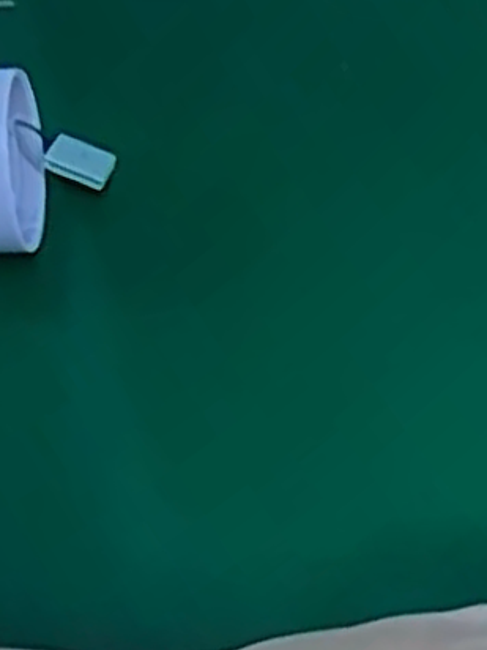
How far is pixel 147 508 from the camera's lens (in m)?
0.65

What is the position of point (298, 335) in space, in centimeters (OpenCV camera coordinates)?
(3.5, 0.7, 67.0)

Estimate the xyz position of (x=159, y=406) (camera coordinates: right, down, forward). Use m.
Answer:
(-0.049, 0.048, 0.628)

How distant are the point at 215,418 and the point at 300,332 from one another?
76mm

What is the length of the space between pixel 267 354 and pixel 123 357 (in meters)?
0.10

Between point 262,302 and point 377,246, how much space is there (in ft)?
0.28

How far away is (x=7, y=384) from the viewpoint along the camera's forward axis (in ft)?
1.78

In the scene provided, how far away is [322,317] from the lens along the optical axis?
2.213 ft

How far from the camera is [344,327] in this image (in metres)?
0.69

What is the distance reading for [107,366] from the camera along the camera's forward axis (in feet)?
1.99

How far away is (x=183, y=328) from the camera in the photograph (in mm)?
625

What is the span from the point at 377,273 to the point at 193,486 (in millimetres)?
178

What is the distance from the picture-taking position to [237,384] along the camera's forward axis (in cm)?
65.6

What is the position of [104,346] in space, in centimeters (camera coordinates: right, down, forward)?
(-7.6, 1.2, 58.9)

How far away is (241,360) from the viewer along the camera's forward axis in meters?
0.65

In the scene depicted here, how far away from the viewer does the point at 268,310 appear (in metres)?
0.66
